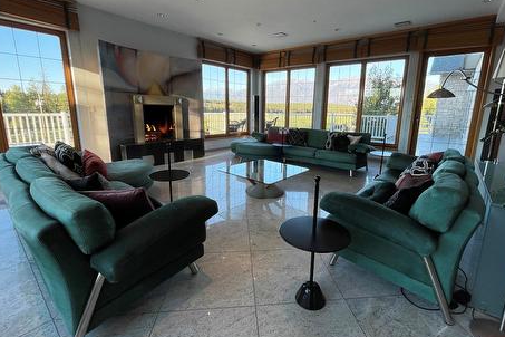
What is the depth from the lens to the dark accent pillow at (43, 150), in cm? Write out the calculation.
Opposite edges: (29, 150), (54, 150)
Actual size across the view ≈ 23.8 cm
Size in pixels = 54 − 29 = 25 px
Focal length ≈ 250 px
Depth = focal length × actual size ÷ size in pixels = 250 × 23.8 ÷ 25 = 238.0 cm
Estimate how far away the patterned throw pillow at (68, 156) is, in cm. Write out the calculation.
Opposite edges: (53, 147), (83, 168)
Actual size across the view ≈ 36.3 cm
Size in pixels = √((83 − 53)² + (168 − 147)²) = 37 px
Depth = focal length × actual size ÷ size in pixels = 250 × 36.3 ÷ 37 = 245.3 cm
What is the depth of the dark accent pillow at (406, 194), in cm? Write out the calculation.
Opposite edges: (430, 179), (401, 213)
Actual size across the view ≈ 31.3 cm
Size in pixels = √((430 − 401)² + (213 − 179)²) = 45 px
Depth = focal length × actual size ÷ size in pixels = 250 × 31.3 ÷ 45 = 173.9 cm
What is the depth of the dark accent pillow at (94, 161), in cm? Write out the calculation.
Opposite edges: (87, 149), (87, 175)
Actual size across the view ≈ 27.0 cm
Size in pixels = 175 − 149 = 26 px
Depth = focal length × actual size ÷ size in pixels = 250 × 27.0 ÷ 26 = 259.6 cm
